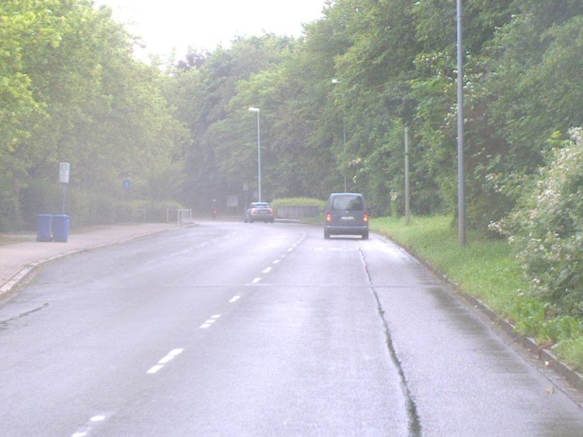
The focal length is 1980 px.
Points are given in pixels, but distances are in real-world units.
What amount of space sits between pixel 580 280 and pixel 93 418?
33.3ft

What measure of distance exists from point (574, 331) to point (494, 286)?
10159 millimetres

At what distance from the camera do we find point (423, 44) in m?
55.8

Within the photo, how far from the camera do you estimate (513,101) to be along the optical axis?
45.8m

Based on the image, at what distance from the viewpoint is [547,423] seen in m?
13.6

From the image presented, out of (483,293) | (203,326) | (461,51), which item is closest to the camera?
(203,326)

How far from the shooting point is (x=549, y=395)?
15.4 metres

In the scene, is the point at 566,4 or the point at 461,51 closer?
the point at 566,4

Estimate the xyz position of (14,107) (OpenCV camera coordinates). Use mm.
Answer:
(-6728, -2688, 48532)

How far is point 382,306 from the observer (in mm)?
27359

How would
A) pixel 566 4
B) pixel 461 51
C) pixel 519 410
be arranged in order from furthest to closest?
1. pixel 461 51
2. pixel 566 4
3. pixel 519 410

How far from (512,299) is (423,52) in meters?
31.1

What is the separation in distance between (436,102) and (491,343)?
112 ft

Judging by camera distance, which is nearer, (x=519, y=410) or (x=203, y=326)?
(x=519, y=410)

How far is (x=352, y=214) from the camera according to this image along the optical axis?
77.4m

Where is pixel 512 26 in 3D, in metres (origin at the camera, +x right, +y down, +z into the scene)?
(5.78, -4.98, 51.74)

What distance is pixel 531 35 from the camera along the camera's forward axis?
138 feet

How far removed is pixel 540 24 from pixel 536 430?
2981 centimetres

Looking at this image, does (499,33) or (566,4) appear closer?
(566,4)

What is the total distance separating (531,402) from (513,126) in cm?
3245

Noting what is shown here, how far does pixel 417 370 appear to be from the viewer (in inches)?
700

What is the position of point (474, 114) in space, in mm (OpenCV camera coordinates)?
(4424, -2513, 47923)

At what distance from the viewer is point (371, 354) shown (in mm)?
19272
